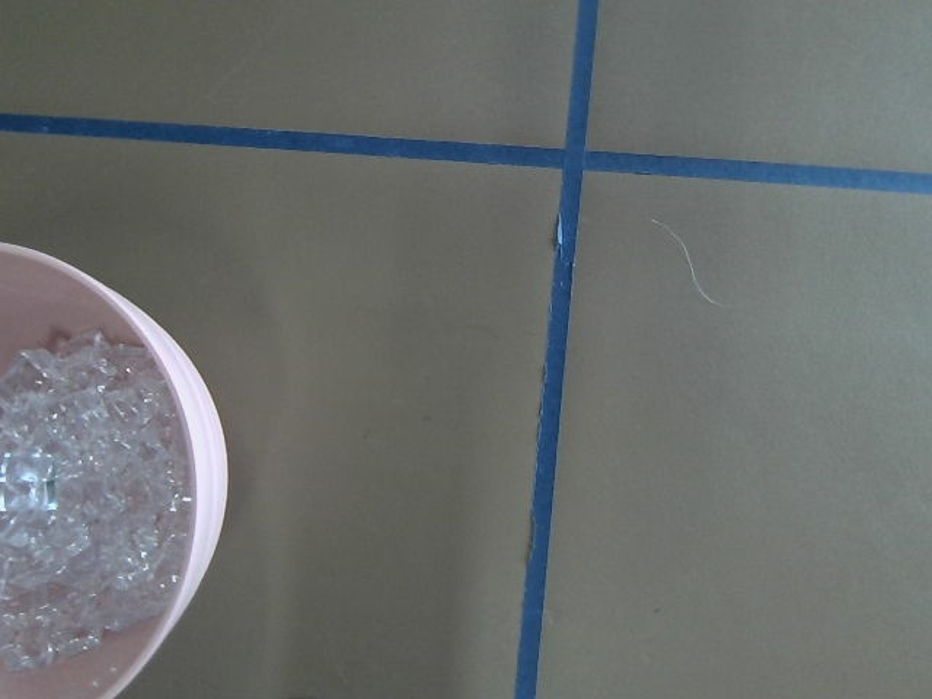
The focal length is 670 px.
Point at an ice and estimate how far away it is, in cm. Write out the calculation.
Position in the image: (95, 488)
Endpoints: (95, 332), (95, 647)
Size in pixels = 647 − 332 = 315 px
Physical size ≈ 14.7 cm
Distance = focal length × physical size / size in pixels = 670 × 14.7 / 315 = 31.3 cm
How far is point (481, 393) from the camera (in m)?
0.343
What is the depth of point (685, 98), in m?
0.340
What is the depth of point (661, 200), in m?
0.339
